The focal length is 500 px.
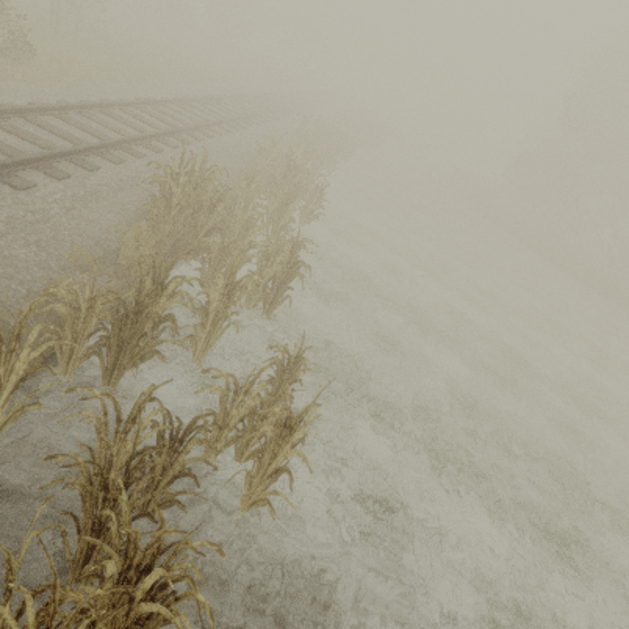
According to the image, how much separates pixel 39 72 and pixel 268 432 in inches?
609

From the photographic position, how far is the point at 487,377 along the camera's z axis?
1239cm

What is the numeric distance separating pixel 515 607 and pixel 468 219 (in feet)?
94.4

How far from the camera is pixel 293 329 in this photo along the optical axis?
398 inches

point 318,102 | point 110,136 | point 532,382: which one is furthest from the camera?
point 318,102

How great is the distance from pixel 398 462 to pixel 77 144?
29.6 ft

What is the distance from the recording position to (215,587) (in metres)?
4.99

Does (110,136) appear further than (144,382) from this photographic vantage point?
Yes

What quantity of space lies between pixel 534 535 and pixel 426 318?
23.8 feet

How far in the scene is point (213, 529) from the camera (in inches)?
218

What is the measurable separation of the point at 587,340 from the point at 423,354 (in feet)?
40.6

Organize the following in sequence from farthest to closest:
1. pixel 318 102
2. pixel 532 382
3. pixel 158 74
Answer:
1. pixel 318 102
2. pixel 158 74
3. pixel 532 382

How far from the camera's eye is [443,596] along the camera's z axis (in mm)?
6003

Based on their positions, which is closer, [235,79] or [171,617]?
[171,617]

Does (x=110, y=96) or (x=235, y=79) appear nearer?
(x=110, y=96)

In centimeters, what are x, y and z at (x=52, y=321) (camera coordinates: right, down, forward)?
(-333, 10, 683)

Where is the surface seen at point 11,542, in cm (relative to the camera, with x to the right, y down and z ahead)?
(-263, 201, 464)
